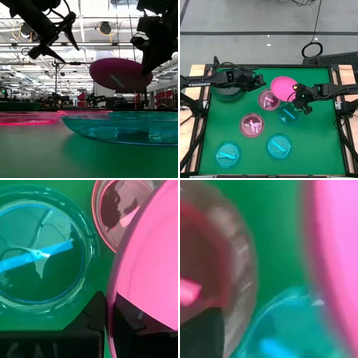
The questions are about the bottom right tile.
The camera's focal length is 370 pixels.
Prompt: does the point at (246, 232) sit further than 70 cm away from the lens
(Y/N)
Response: N

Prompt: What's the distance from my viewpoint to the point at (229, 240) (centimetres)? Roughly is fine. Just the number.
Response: 29

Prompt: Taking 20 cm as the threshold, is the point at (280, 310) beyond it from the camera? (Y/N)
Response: Y

